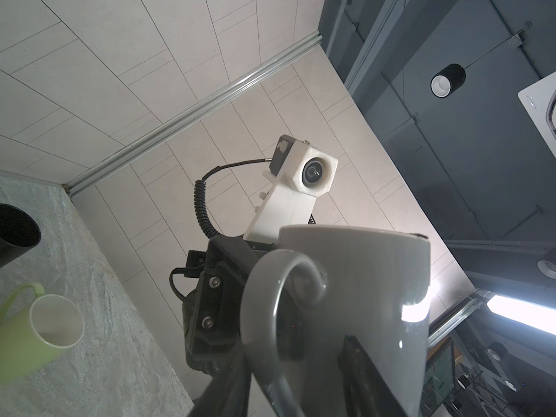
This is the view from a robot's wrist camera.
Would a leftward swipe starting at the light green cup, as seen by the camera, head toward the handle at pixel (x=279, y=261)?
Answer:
no
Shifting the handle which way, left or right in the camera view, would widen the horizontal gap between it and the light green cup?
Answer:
right
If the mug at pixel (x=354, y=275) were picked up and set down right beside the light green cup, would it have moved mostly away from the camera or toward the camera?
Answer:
away from the camera
